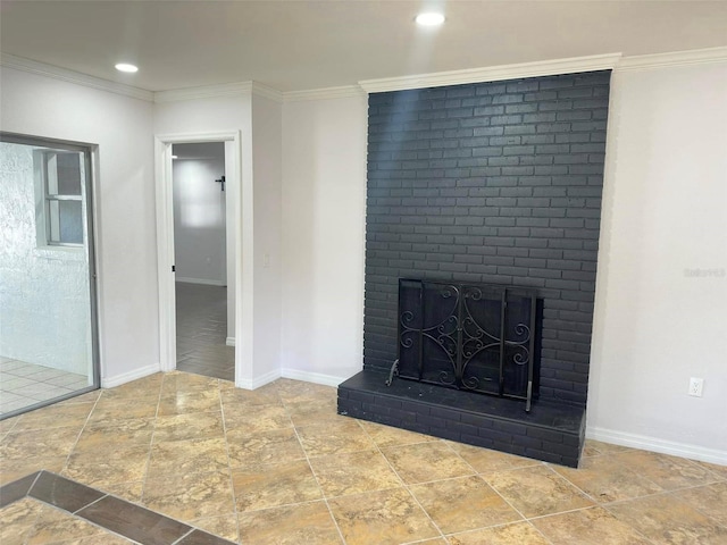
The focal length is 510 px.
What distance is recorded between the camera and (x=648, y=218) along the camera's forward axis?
307cm

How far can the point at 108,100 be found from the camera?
386 centimetres

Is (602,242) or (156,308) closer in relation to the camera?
(602,242)

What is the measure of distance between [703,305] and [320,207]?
8.78ft

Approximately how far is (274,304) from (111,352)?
1324 millimetres

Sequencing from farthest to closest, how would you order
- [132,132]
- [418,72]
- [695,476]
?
[132,132], [418,72], [695,476]

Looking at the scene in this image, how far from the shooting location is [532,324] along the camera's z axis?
10.7ft

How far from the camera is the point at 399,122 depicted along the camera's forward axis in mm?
3660

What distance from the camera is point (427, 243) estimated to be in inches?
144

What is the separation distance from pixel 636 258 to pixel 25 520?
3.54m

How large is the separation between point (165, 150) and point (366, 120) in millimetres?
1742

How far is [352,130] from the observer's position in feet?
12.8

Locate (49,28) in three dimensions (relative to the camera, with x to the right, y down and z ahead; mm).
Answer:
(-1662, -1289, 2691)

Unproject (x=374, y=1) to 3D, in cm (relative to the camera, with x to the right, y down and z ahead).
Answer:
(5, -120, 225)

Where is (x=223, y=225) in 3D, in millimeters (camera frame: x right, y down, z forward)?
(-2603, -875, 9438)

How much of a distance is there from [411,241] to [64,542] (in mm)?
2631

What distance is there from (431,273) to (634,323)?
52.3 inches

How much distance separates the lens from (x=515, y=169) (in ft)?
10.9

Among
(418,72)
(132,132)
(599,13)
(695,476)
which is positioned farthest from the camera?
(132,132)

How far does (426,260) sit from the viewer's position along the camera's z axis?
12.0ft

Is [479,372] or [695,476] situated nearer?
[695,476]

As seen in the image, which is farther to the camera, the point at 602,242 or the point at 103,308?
the point at 103,308

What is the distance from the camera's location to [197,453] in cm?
303
